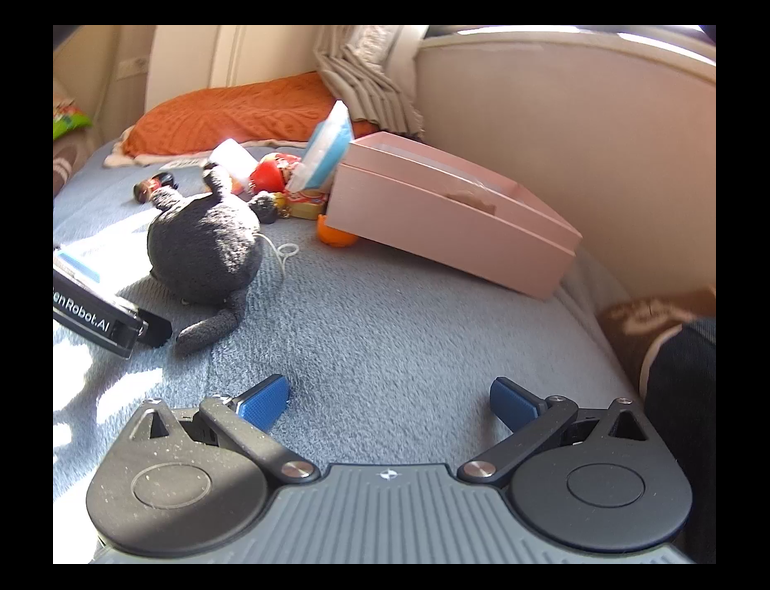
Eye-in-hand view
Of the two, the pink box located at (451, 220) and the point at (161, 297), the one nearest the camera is the point at (161, 297).
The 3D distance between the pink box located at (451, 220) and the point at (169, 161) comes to 0.549 m.
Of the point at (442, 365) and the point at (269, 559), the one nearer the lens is the point at (269, 559).
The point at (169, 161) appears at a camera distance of 0.432 m.
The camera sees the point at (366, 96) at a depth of 0.561 m.
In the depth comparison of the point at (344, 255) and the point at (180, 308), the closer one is the point at (180, 308).
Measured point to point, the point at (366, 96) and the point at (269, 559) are 0.721 m apart.
